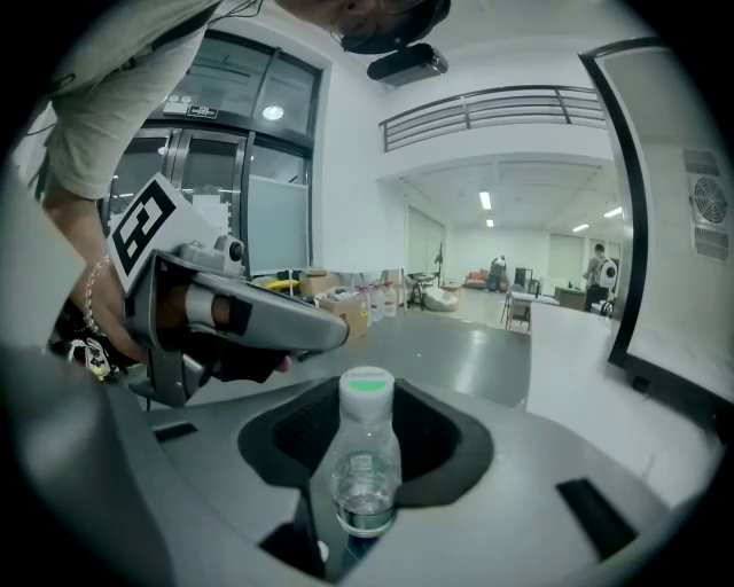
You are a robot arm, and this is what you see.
Looking through the camera, the grey floor @ <459, 344> is about 1.8 metres away.
Weighing the spot at pixel <442, 365> against the spot at pixel <373, 265> for camera distance, the nearer is the spot at pixel <442, 365>.
The straight-line distance between the grey floor @ <459, 344> and the spot at pixel <442, 365> is 0.5 metres.
The estimated depth of the spot at pixel <340, 234> from the camera is 2.5 metres.
The z-distance from the camera to the spot at pixel <512, 352> is 1.5 metres.
